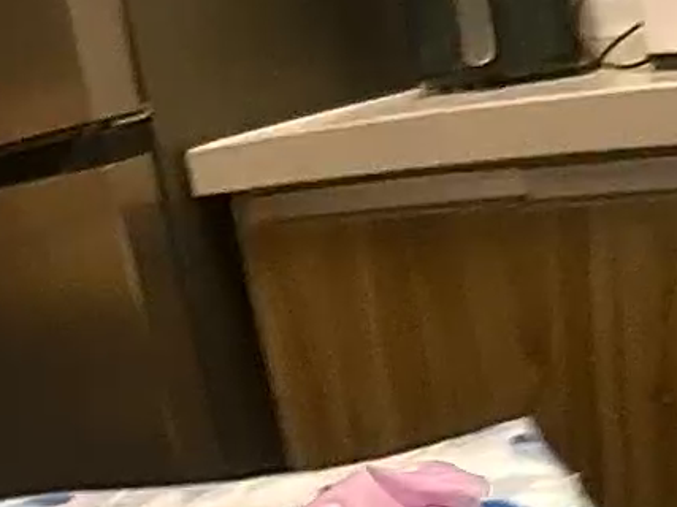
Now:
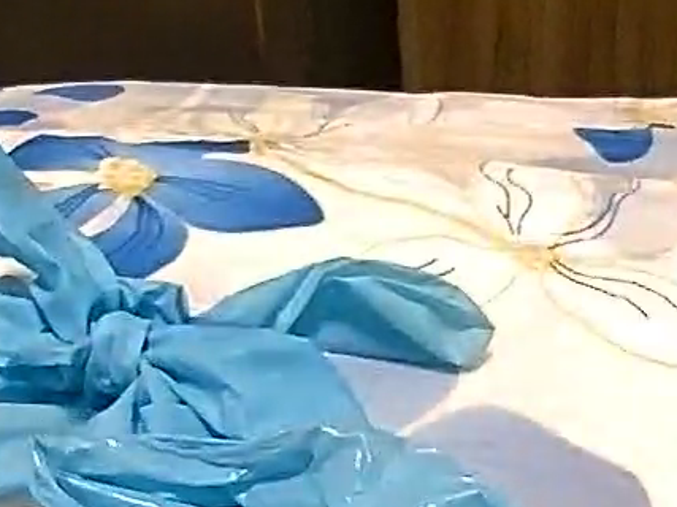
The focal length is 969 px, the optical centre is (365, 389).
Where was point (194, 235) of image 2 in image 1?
out of view
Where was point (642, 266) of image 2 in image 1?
out of view
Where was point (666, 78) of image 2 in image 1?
[474, 431]
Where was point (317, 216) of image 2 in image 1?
out of view
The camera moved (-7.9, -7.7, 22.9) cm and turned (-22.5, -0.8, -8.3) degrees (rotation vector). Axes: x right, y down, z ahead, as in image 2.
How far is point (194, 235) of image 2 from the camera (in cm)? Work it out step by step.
Same point in image 1: out of view, so can't triangulate
Estimated depth ≈ 23.0 cm
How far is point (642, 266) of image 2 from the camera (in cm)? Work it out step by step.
Same point in image 1: out of view, so can't triangulate
Estimated depth ≈ 22.5 cm
